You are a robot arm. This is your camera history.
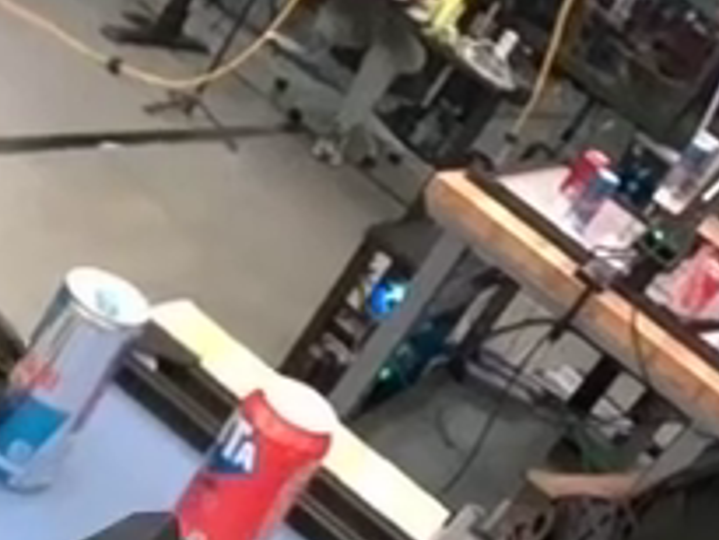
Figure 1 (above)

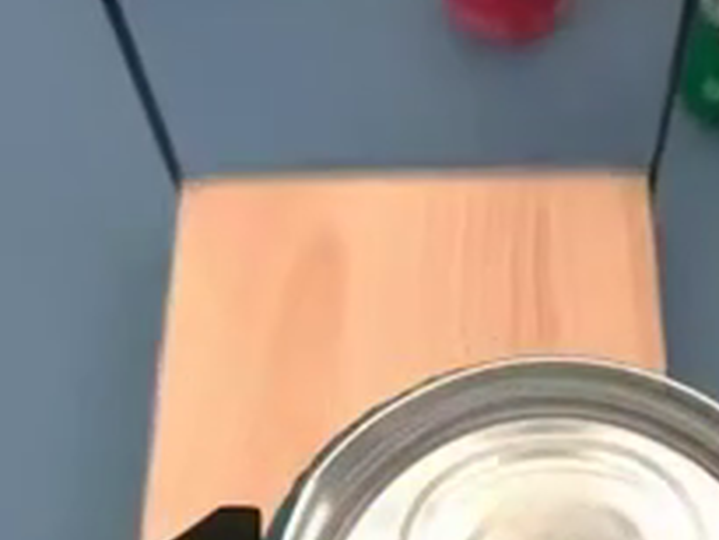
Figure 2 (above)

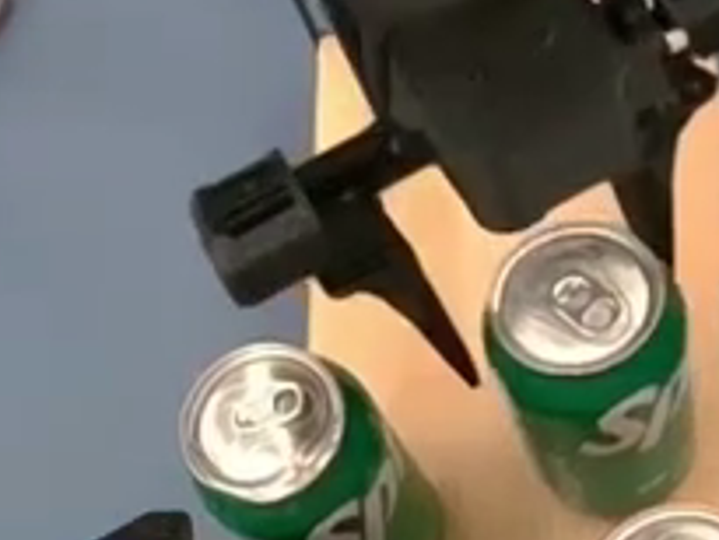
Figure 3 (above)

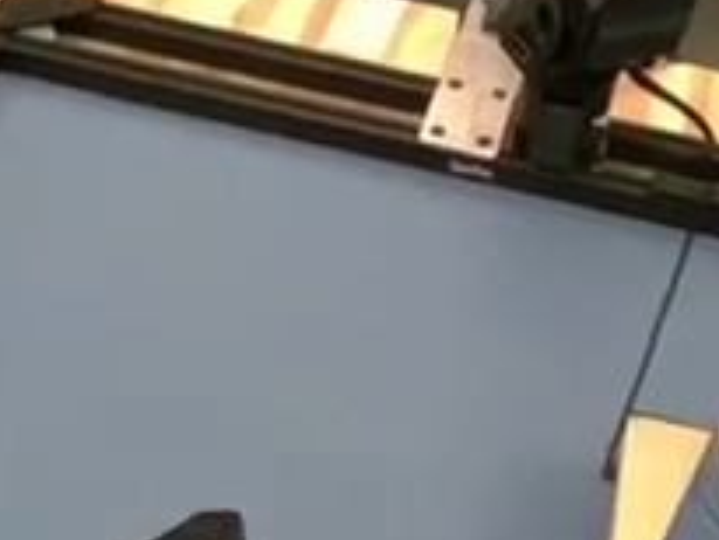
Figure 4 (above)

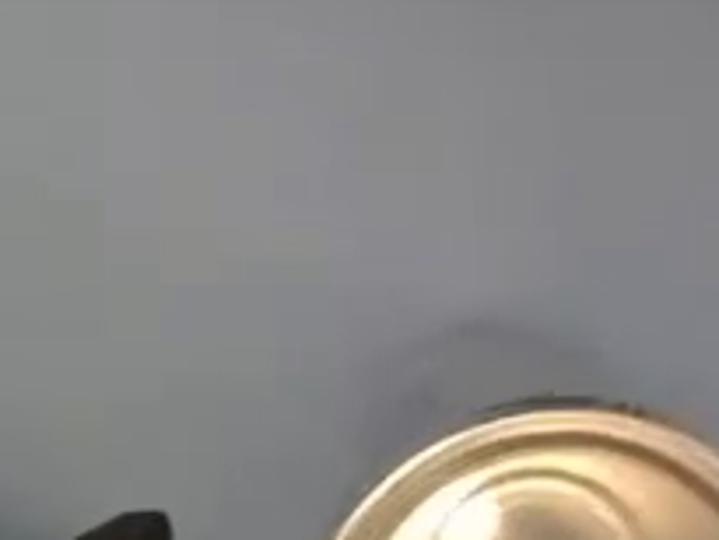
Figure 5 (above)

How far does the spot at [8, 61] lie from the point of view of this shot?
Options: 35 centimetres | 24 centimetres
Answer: 24 centimetres
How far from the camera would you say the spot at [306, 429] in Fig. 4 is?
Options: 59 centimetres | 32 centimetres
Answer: 59 centimetres
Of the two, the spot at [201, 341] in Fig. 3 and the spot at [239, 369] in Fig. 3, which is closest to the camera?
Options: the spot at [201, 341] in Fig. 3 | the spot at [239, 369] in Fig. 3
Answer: the spot at [239, 369] in Fig. 3
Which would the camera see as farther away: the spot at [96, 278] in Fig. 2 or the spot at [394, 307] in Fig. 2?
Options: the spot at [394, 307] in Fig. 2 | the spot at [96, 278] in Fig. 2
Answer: the spot at [96, 278] in Fig. 2
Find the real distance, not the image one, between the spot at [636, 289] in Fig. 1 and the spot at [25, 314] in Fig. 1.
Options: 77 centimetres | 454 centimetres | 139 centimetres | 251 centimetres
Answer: 139 centimetres
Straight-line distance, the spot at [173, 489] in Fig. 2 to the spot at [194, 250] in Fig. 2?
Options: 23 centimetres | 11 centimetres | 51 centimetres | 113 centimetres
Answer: 11 centimetres
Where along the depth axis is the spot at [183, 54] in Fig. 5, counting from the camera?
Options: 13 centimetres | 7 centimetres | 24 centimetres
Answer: 24 centimetres
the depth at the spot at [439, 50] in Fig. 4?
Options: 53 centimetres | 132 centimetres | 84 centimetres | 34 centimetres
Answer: 84 centimetres
